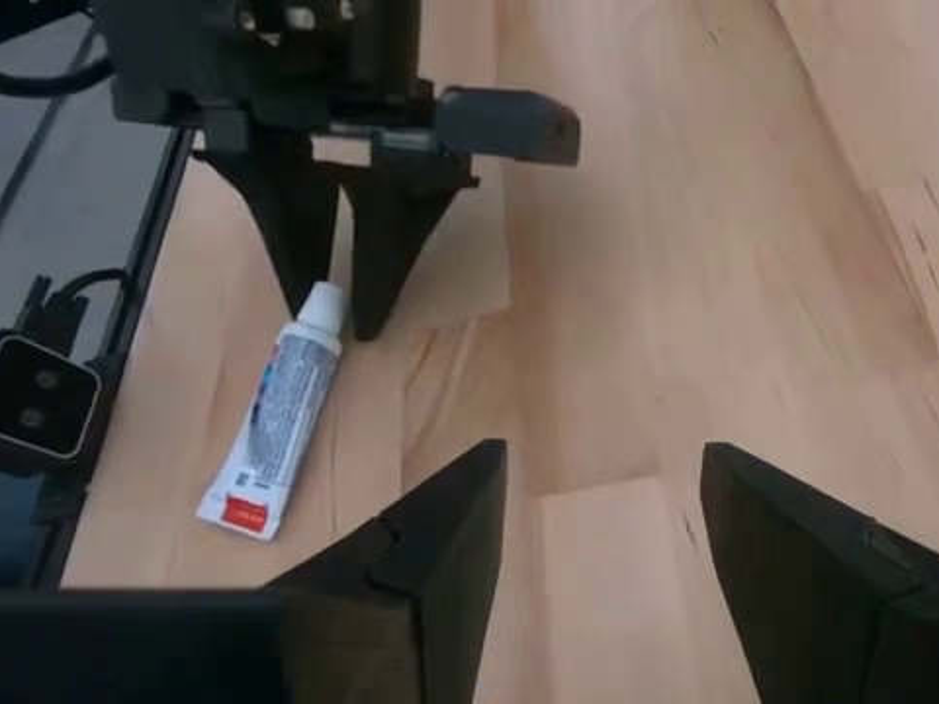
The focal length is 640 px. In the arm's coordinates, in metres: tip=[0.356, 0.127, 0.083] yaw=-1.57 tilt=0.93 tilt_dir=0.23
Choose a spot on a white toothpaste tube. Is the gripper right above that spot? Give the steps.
White toothpaste tube: pixel (245, 497)
Where the gripper would land: (686, 577)
Gap right in the picture ≈ -0.158 m
Gap up in the picture ≈ 0.035 m
Picture right, in the arm's axes = (cos(yaw), sin(yaw)) = (cos(-1.57), sin(-1.57)) = (0.001, -1.000)
Picture up, in the arm's axes = (-sin(yaw), cos(yaw)) = (1.000, 0.001)
Move = gap right × picture right + gap up × picture up = -0.158 × (0.001, -1.000) + 0.035 × (1.000, 0.001) = (0.035, 0.158) m
New position = tip + move = (0.356, 0.127) + (0.035, 0.158) = (0.391, 0.285) m
Length of the move = √(0.035² + 0.158²) = 0.162 m
Lined up (within 0.02 m)? 0.162 ≥ 0.02, so no
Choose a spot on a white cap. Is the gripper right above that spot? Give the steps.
White cap: pixel (323, 306)
Where the gripper would land: (686, 577)
Gap right in the picture ≈ -0.129 m
Gap up in the picture ≈ 0.107 m
Picture right, in the arm's axes = (cos(yaw), sin(yaw)) = (cos(-1.57), sin(-1.57)) = (0.001, -1.000)
Picture up, in the arm's axes = (-sin(yaw), cos(yaw)) = (1.000, 0.001)
Move = gap right × picture right + gap up × picture up = -0.129 × (0.001, -1.000) + 0.107 × (1.000, 0.001) = (0.107, 0.129) m
New position = tip + move = (0.356, 0.127) + (0.107, 0.129) = (0.463, 0.256) m
Length of the move = √(0.107² + 0.129²) = 0.168 m
Lined up (within 0.02 m)? 0.168 ≥ 0.02, so no
